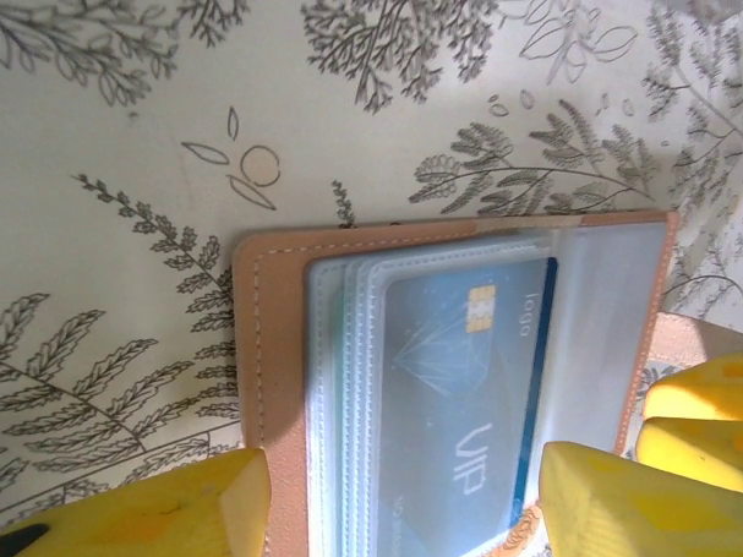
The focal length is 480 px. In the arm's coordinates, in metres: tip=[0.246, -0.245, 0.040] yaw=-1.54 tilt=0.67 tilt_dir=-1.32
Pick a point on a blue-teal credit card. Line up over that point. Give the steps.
Blue-teal credit card: pixel (460, 366)
Spot straight below the gripper: (369, 439)
Gap right in the image ~ 0.025 m
Gap up in the image ~ 0.009 m
Image right, in the arm's axes = (cos(yaw), sin(yaw)) = (cos(-1.54), sin(-1.54)) = (0.031, -1.000)
Image up, in the arm's axes = (-sin(yaw), cos(yaw)) = (1.000, 0.031)
Move = gap right * image right + gap up * image up = 0.025 * (0.031, -1.000) + 0.009 * (1.000, 0.031) = (0.010, -0.025) m
Target = tip + move = (0.246, -0.245) + (0.010, -0.025) = (0.256, -0.270) m
Distance to move = sqrt(0.010**2 + (-0.025)**2) = 0.027 m
Lined up to begin with (within 0.02 m)? 0.027 >= 0.02, so no
